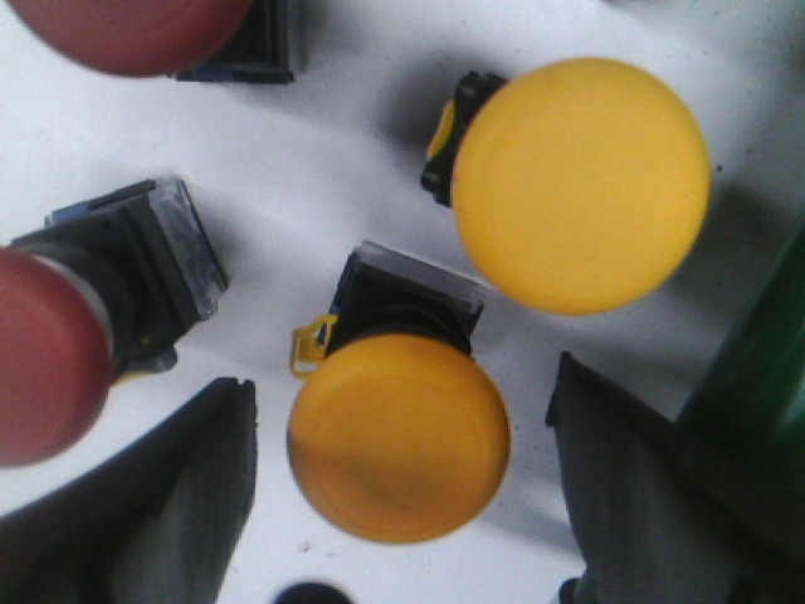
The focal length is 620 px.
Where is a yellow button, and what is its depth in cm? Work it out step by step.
Pixel: (398, 430)
Endpoints: (288, 438), (508, 438)
Apparent span = 508 − 288 = 220 px
Physical span ≈ 3.8 cm
Depth = focal length × physical span ÷ apparent span = 620 × 3.8 ÷ 220 = 10.7 cm
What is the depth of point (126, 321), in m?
0.123
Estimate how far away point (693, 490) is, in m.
0.078
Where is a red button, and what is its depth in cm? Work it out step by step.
Pixel: (54, 352)
Endpoints: (55, 272), (55, 453)
Apparent span = 453 − 272 = 181 px
Physical span ≈ 3.0 cm
Depth = focal length × physical span ÷ apparent span = 620 × 3.0 ÷ 181 = 10.3 cm
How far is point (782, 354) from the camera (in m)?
0.108
